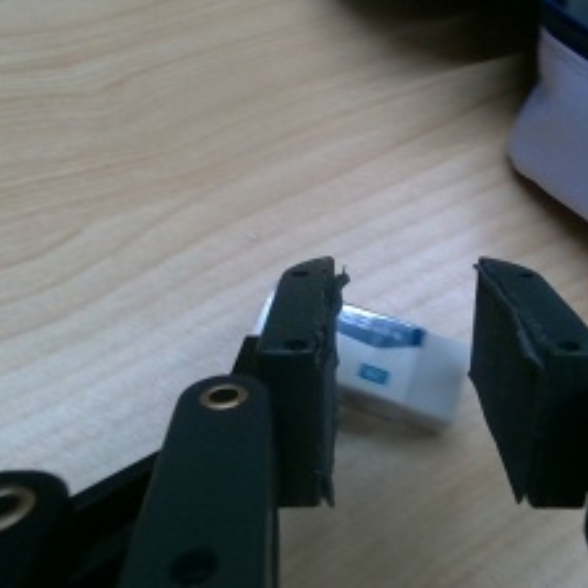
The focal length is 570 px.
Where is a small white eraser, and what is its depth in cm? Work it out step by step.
Position in the image: (390, 361)
Endpoints: (381, 415), (409, 322)
Span in pixels = √((409 − 381)² + (415 − 322)²) = 97 px
True span ≈ 1.9 cm
Depth = focal length × true span ÷ span in pixels = 570 × 1.9 ÷ 97 = 11.2 cm
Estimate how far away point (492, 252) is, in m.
0.144
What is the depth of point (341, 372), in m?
0.110
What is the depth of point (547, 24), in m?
0.137
